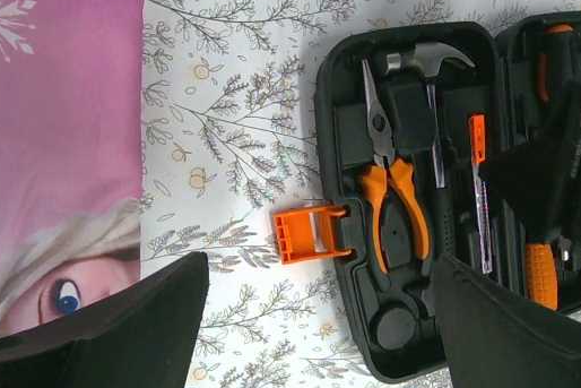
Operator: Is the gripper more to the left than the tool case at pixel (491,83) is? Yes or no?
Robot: yes
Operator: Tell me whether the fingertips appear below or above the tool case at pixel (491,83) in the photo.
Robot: below
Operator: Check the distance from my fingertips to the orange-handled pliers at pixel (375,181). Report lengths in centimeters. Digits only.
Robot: 16.4
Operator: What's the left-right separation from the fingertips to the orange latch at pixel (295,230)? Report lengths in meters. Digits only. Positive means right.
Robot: -0.020
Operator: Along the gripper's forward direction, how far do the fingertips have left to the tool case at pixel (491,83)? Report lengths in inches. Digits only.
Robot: 7.8
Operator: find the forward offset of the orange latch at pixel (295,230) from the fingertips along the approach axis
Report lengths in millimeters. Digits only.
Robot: 103
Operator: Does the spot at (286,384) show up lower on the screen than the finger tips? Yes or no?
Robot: yes
